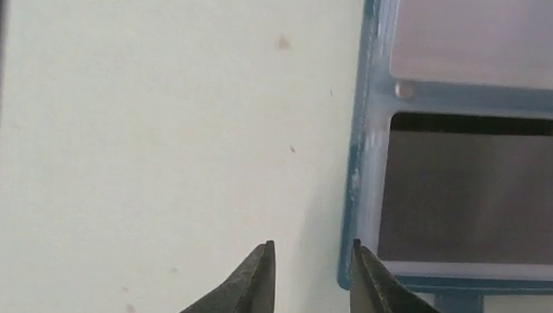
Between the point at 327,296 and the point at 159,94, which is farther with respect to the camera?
the point at 327,296

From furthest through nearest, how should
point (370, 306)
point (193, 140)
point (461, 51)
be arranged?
point (193, 140) > point (461, 51) > point (370, 306)

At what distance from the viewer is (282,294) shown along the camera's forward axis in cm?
18.9

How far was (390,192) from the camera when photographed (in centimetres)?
16.1

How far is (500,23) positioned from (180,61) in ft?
0.340

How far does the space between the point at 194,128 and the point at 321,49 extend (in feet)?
0.168

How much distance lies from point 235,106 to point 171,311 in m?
0.087

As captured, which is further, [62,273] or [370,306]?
[62,273]

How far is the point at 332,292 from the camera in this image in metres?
0.188

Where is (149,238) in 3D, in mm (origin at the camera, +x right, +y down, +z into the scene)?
(-47, 31, 183)

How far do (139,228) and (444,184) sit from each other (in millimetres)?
112

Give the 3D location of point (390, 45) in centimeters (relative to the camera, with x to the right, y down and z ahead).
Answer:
(3.6, -3.5, 15.3)

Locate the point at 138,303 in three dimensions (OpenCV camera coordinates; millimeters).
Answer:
(-54, 58, 190)

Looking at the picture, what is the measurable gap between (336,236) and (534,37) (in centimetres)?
9.6

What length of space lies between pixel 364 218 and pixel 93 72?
4.08 inches

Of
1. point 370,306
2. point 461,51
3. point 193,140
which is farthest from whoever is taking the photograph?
point 193,140

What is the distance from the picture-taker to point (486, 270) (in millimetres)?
168

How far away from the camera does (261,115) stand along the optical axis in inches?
6.69

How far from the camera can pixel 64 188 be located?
0.583ft

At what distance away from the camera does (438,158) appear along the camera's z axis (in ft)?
0.522

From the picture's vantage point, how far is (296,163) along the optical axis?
6.86 inches

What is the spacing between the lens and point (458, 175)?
0.524ft

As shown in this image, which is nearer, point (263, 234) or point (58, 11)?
point (58, 11)
